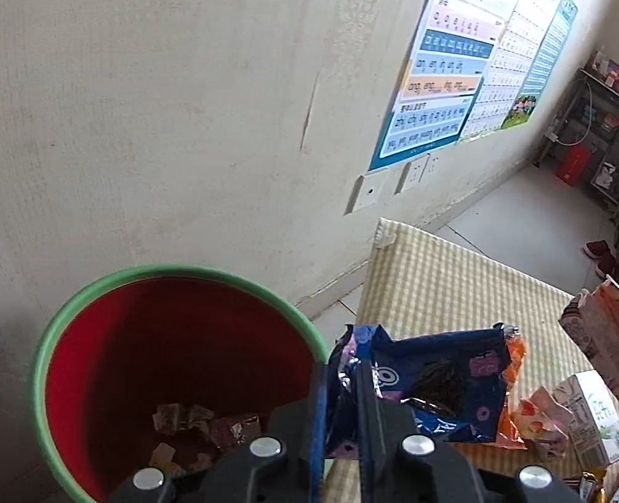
- I'm trying to figure out if the spot at pixel (189, 123) or the spot at pixel (238, 6) is closer to the camera. Which?
= spot at pixel (238, 6)
- Which is further into the scene, the spot at pixel (142, 38) or the spot at pixel (339, 75)?
= spot at pixel (339, 75)
- Let me know the depth of the spot at pixel (357, 497). (Unit: inches)
= 9.4
- I'm wondering how far the spot at pixel (245, 130) is from the spot at pixel (357, 497). (Unit: inches)
= 15.2
